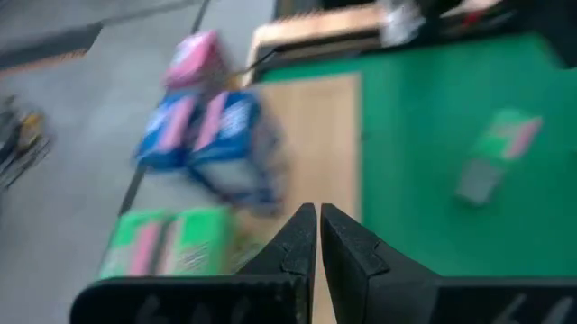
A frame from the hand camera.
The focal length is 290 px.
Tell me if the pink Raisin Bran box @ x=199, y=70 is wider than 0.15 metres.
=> No.
